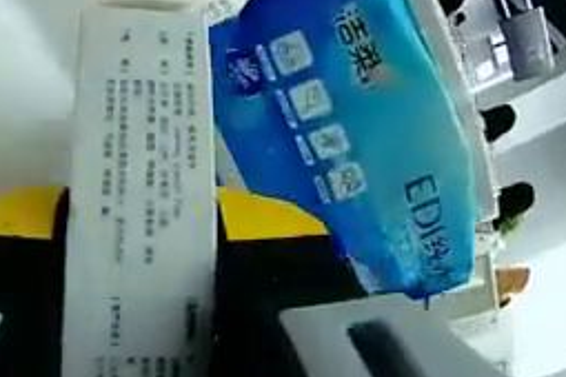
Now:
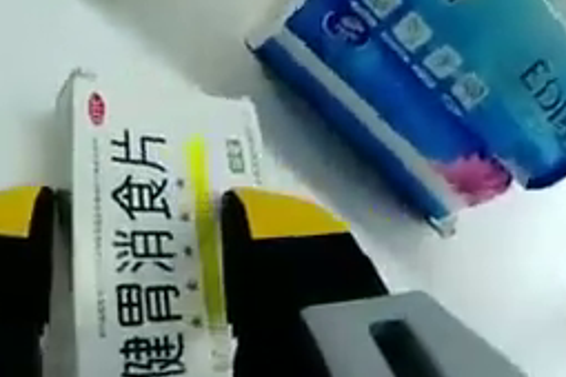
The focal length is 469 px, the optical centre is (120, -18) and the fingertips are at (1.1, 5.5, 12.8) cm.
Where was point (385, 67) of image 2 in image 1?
[265, 127]
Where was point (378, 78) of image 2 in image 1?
[253, 137]
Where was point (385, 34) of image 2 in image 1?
[280, 92]
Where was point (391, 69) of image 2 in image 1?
[271, 132]
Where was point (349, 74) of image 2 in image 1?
[225, 122]
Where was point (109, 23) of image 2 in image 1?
out of view
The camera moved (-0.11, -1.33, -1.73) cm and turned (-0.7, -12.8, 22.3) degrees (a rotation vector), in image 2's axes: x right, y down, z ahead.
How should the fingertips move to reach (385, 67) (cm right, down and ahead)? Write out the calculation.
Match in image 1: (265, 127)
Lens distortion: too large to triangulate
Depth ≈ 16.2 cm
Right of the camera ≈ 10.4 cm
Down from the camera ≈ 3.4 cm
Offset = (right, down, depth) − fingertips = (10.4, 3.4, 16.2) − (1.1, 5.5, 12.8) = (9.3, -2.1, 3.4) cm
Would closing now pinch that exact spot? no
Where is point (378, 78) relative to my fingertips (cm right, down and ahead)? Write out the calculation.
Match in image 1: (253, 137)
Lens distortion: too large to triangulate
Depth ≈ 16.7 cm
Right of the camera ≈ 10.4 cm
Down from the camera ≈ 3.9 cm
Offset = (right, down, depth) − fingertips = (10.4, 3.9, 16.7) − (1.1, 5.5, 12.8) = (9.3, -1.6, 3.9) cm
Would closing now pinch that exact spot? no
